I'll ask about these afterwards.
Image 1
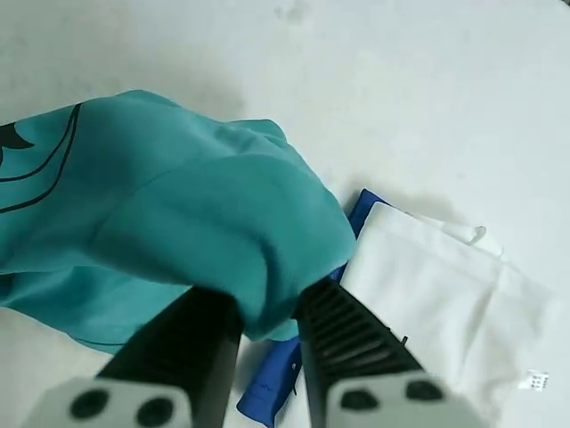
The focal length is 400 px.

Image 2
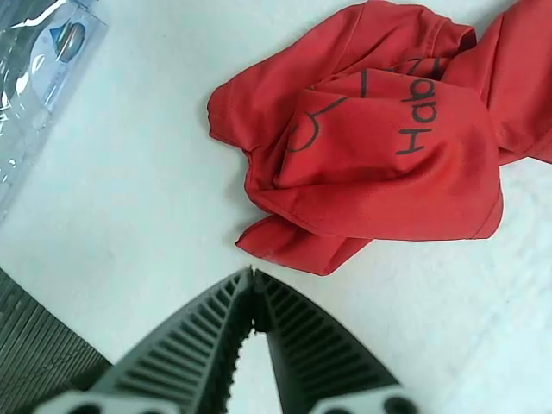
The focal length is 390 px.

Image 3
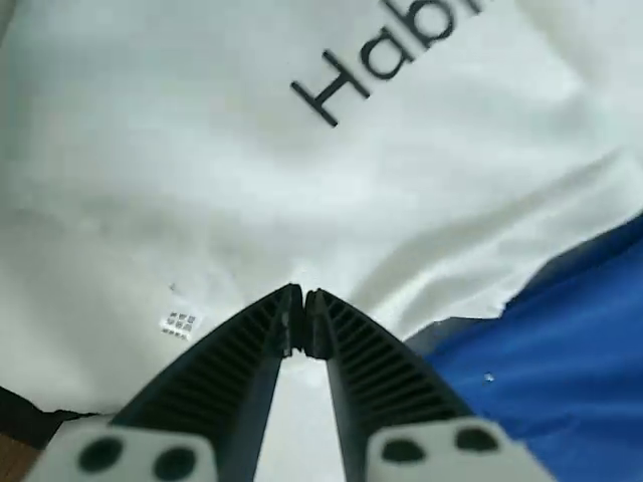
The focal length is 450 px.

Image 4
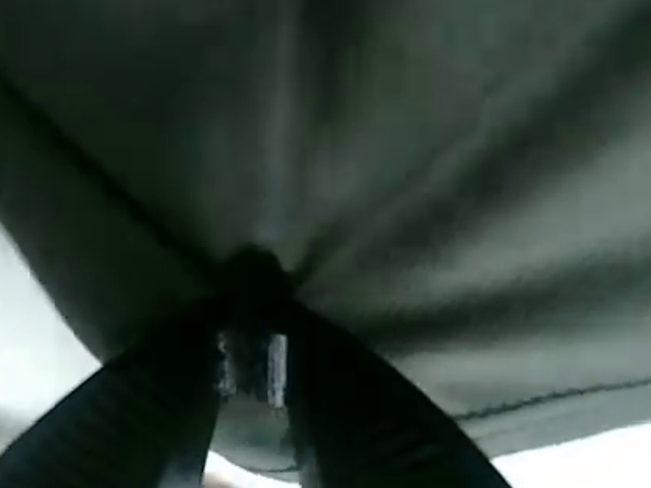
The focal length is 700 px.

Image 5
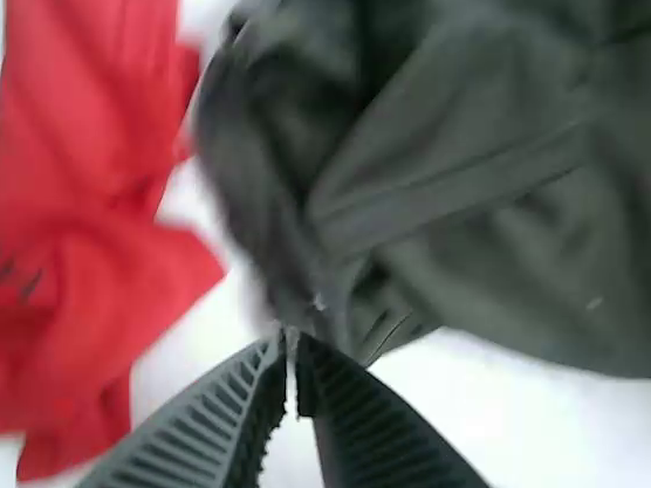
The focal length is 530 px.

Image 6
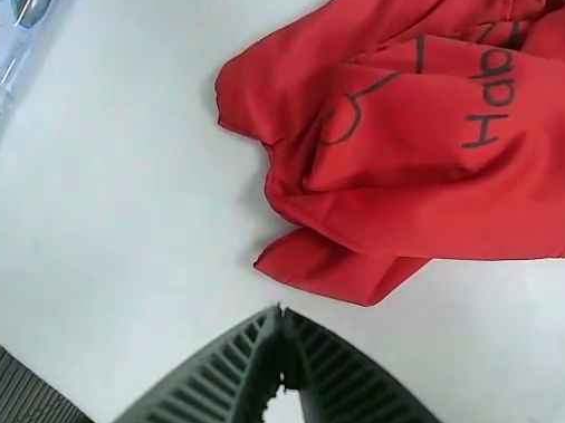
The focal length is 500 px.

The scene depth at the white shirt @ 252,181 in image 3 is 6.8 inches.
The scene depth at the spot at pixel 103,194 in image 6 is 11.9 inches.
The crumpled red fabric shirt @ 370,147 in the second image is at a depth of 8.7 inches.
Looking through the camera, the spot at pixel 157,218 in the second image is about 11.5 inches away.
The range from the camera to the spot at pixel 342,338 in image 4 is 4.8 inches.
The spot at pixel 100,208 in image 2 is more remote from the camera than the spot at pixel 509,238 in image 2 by 2.2 inches.
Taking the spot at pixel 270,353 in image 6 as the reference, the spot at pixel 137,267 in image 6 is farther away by 7.2 inches.
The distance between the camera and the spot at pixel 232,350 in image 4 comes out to 5.0 inches.
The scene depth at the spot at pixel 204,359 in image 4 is 4.5 inches.
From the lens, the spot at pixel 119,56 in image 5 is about 8.5 inches away.
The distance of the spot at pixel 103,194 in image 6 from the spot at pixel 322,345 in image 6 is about 8.9 inches.
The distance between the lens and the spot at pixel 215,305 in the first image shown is 4.4 inches.
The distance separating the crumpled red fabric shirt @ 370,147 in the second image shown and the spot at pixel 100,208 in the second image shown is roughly 8.2 inches.
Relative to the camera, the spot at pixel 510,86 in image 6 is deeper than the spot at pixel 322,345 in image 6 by 3.5 inches.
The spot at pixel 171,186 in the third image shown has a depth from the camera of 7.0 inches.
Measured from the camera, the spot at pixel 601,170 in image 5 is 8.4 inches away.
